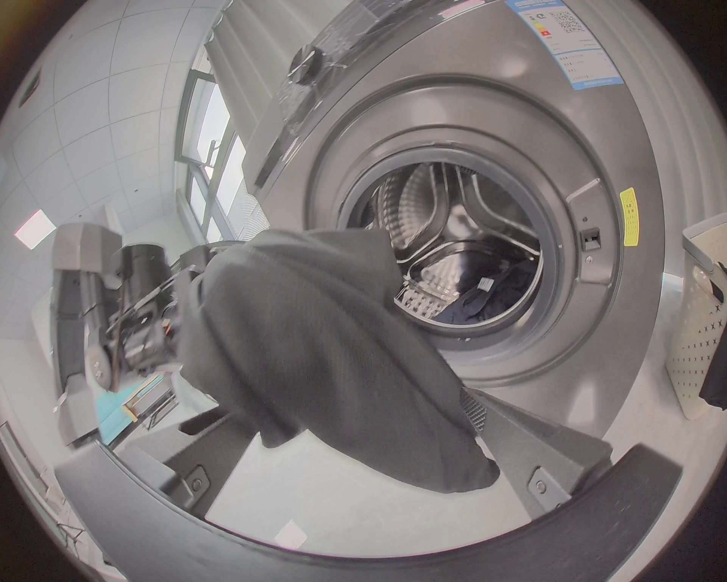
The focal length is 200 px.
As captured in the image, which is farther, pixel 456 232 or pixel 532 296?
pixel 456 232

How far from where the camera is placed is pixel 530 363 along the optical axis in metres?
0.23

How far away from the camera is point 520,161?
0.13 meters

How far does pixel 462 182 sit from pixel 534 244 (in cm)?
22.5

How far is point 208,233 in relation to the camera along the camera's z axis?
277.4 cm

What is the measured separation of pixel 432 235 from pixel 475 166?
360mm

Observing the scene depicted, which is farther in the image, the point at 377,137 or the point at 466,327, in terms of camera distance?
the point at 466,327

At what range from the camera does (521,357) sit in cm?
23.2

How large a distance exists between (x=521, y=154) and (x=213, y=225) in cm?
346.4

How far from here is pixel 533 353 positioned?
0.22 m

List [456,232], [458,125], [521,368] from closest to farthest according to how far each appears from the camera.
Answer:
[458,125], [521,368], [456,232]

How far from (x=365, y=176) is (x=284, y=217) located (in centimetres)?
19.9

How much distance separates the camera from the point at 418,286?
0.63 m

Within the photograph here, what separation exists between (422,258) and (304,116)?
0.47 meters

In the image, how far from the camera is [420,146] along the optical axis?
17.3 cm

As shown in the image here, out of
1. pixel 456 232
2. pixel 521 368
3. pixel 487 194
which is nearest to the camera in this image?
pixel 521 368

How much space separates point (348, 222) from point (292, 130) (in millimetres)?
165

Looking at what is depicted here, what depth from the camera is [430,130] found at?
0.16 m

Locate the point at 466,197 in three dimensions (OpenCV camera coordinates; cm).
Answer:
(23.7, -21.4, 39.8)

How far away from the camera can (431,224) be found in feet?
1.60

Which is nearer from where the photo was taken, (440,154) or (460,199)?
(440,154)

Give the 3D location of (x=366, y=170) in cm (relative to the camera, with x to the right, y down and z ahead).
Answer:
(0.3, -14.9, 22.1)

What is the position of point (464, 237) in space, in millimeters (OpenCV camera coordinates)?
(255, -135, 457)
